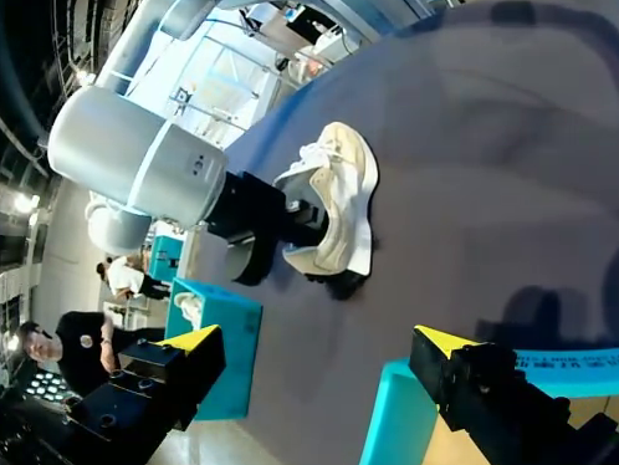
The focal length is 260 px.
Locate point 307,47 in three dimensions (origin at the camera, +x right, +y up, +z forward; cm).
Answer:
(-3.7, 196.5, 230.3)

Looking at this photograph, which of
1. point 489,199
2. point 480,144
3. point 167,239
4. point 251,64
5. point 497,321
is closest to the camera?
point 497,321

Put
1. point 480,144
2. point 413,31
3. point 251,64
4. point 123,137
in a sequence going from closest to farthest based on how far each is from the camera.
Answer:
point 123,137
point 480,144
point 413,31
point 251,64

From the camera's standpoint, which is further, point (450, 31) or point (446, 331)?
point (450, 31)

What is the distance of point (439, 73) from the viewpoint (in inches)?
13.97

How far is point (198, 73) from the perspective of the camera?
10.093 ft

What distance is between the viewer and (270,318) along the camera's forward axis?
538mm

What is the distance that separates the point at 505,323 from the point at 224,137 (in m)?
4.100

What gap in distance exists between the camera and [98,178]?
18.1cm

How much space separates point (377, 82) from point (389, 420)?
1.851 ft

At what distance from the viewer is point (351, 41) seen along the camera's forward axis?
1.879 metres

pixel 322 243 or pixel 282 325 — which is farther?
pixel 282 325

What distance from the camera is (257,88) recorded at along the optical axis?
321.0 cm

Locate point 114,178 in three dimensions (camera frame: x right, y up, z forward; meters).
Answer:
(-0.177, 0.048, 0.187)

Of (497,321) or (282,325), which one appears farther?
(282,325)

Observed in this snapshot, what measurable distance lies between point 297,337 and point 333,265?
0.618ft

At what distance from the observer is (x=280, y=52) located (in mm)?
2706

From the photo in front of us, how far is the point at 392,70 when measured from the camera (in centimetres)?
44.9

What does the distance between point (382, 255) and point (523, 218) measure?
20.5cm

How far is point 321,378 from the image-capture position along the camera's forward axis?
1.269 ft

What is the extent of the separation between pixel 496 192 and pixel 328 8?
905 millimetres

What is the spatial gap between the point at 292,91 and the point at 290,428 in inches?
119.32

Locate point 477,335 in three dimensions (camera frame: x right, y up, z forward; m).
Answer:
(0.186, -0.115, 0.232)
